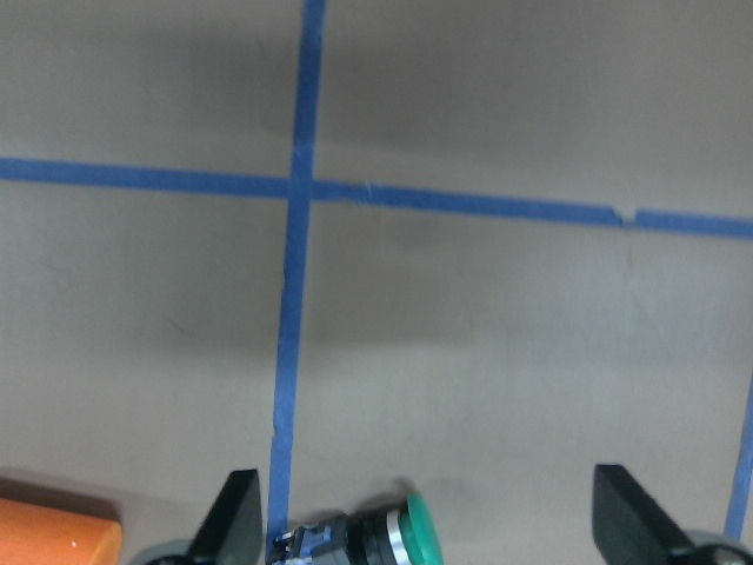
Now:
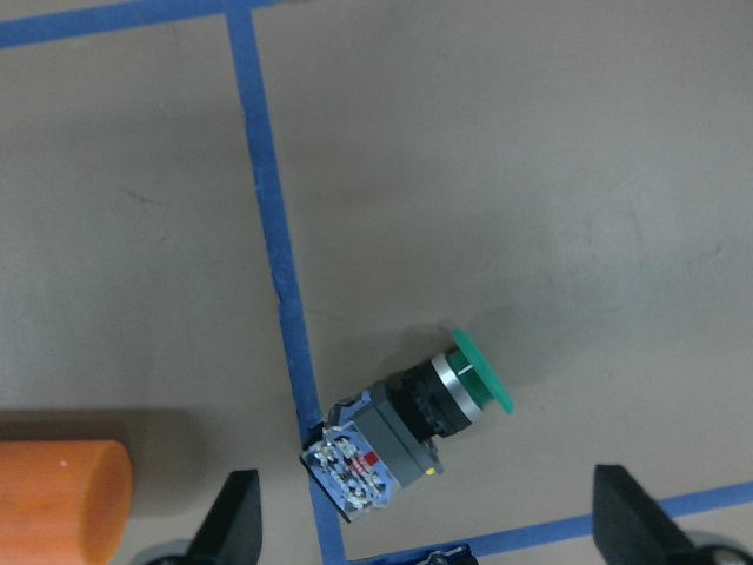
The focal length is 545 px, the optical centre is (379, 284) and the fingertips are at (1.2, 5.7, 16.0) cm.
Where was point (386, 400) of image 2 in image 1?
[342, 547]
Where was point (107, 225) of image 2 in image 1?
[147, 345]
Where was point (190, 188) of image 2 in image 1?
[223, 331]
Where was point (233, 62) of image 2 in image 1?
[285, 239]
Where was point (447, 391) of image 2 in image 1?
[392, 549]
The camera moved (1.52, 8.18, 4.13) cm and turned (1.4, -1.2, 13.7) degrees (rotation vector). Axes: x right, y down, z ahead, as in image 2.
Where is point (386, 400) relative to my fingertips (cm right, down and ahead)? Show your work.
Same point in image 1: (342, 547)
Lens distortion: small
Without the rotation = (342, 547) rotated by (-1.4, 1.2, -13.7) degrees = (419, 563)
Parallax in y = 563 - 400 = 163 px
Pixels from centre = 563 - 284 = 279 px
Depth = (focal length * move down - pixels from centre * move ahead) / parallax = (545 * 8.18 - 279 * 4.13) / 163 = (4458.1 - 1152.27) / 163 = 3305.83 / 163 = 20.3 cm
Right of the camera = (x - centre x) * depth / focal length = (386 - 379) * 20.3 / 545 = 0.3 cm
Down from the camera = (y - centre y) * depth / focal length = (400 - 284) * 20.3 / 545 = 4.3 cm
From the fingertips = (right, down, depth) - fingertips = (0.3, 4.3, 20.3) - (1.2, 5.7, 16.0) = (-0.9, -1.4, 4.3) cm
Between the fingers? no
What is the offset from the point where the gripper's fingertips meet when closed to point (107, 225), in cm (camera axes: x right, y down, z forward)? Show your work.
Same point in image 1: (147, 345)
Lens distortion: small
Without the rotation = (147, 345) rotated by (-1.4, 1.2, -13.7) degrees = (182, 410)
Parallax in y = 410 - 225 = 185 px
Pixels from centre = 410 - 284 = 126 px
Depth = (focal length * move down - pixels from centre * move ahead) / parallax = (545 * 8.18 - 126 * 4.13) / 185 = (4458.1 - 520.38) / 185 = 3937.72 / 185 = 21.3 cm
Right of the camera = (x - centre x) * depth / focal length = (107 - 379) * 21.3 / 545 = -10.6 cm
Down from the camera = (y - centre y) * depth / focal length = (225 - 284) * 21.3 / 545 = -2.3 cm
From the fingertips = (right, down, depth) - fingertips = (-10.6, -2.3, 21.3) - (1.2, 5.7, 16.0) = (-11.8, -8.0, 5.3) cm
Between the fingers? no
